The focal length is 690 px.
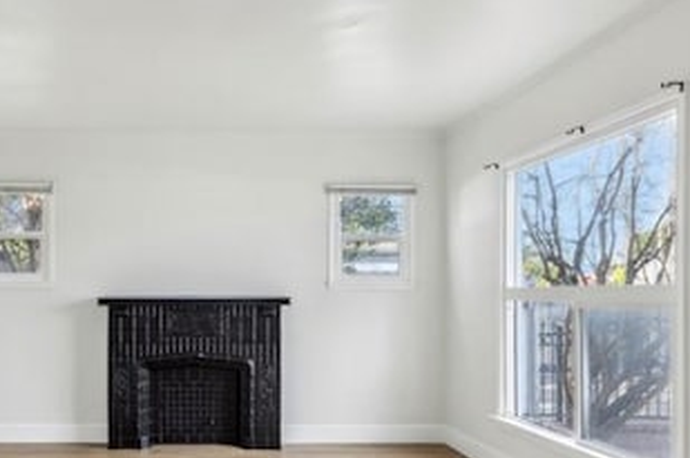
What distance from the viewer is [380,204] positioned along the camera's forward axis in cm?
590

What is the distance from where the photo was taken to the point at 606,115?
3.82 m

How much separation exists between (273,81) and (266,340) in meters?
2.10

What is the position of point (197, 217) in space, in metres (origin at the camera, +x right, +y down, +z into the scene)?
(-1.21, -0.09, 5.52)

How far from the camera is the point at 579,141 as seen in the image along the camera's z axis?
13.4 ft

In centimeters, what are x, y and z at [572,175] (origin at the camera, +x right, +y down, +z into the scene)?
(123, -28, 432)

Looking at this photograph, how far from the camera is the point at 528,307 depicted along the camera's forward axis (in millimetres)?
4750

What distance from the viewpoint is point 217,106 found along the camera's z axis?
15.6 feet

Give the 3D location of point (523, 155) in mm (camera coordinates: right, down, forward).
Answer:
(1041, -430, 4662)

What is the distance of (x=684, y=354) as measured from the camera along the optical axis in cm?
323

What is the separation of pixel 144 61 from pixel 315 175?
2216 mm

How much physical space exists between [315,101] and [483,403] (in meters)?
2.43

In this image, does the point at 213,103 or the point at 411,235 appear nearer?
the point at 213,103

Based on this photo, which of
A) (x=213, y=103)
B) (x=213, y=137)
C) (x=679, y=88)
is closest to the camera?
(x=679, y=88)

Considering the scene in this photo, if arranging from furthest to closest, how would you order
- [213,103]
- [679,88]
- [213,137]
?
[213,137] → [213,103] → [679,88]

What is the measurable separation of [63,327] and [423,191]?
3117 millimetres

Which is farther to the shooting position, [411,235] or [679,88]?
[411,235]

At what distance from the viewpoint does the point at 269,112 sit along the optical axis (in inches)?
197

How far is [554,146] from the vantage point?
170 inches

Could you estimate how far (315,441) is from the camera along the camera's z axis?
5548 mm

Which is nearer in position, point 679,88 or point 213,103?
point 679,88

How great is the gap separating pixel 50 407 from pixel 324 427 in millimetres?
2228

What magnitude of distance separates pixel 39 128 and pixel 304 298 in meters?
2.51
